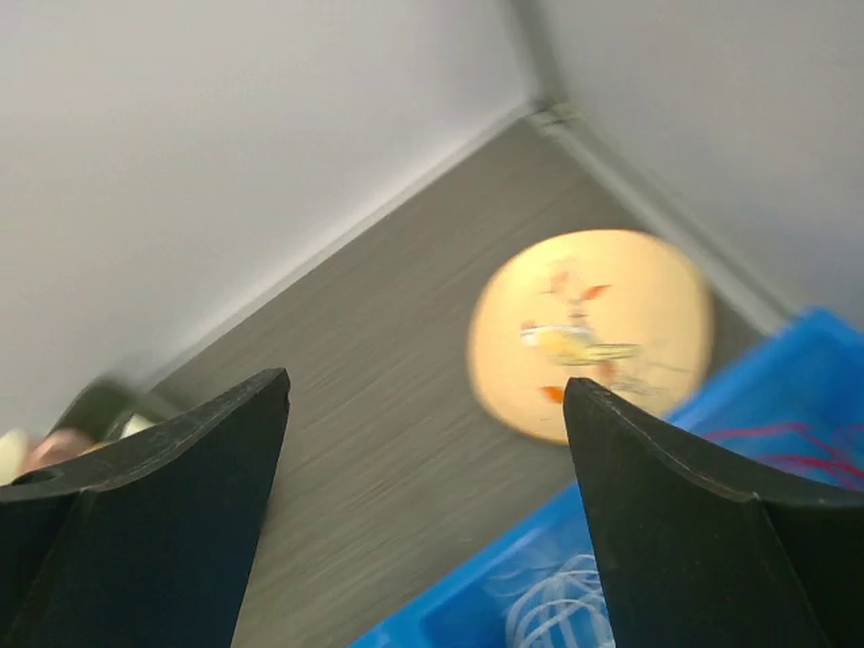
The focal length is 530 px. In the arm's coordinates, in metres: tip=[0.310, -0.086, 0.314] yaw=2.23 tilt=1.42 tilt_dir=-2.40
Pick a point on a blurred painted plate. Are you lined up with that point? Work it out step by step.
Blurred painted plate: pixel (590, 331)
Going straight down, the gripper lands at: (613, 536)
Error right in the image ≈ 0.009 m (as if seen from straight overhead; perspective puts the point's pixel left of the landing spot)
Error up in the image ≈ 0.160 m
Image right, in the arm's axes = (cos(yaw), sin(yaw)) = (cos(2.23), sin(2.23)) = (-0.612, 0.790)
Image up, in the arm's axes = (-sin(yaw), cos(yaw)) = (-0.790, -0.612)
Move = error right × image right + error up × image up = 0.009 × (-0.612, 0.790) + 0.160 × (-0.790, -0.612) = (-0.132, -0.091) m
Target = tip + move = (0.310, -0.086) + (-0.132, -0.091) = (0.178, -0.177) m
Distance to move = √((-0.132)² + (-0.091)²) = 0.160 m
Lined up (within 0.02 m)? 0.160 ≥ 0.02, so no
